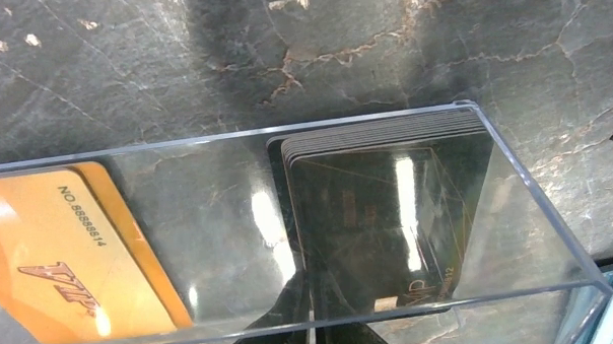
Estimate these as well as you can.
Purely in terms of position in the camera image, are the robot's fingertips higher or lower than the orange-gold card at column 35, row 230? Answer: In the camera image, the robot's fingertips appear lower than the orange-gold card at column 35, row 230.
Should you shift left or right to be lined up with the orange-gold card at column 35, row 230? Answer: Looks like left.
